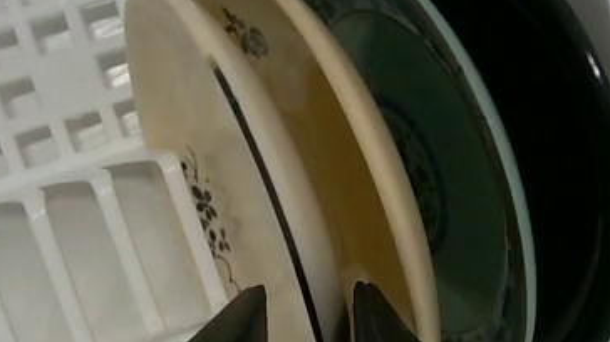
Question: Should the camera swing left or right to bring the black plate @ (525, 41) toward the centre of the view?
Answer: Right

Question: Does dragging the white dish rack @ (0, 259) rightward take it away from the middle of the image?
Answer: No

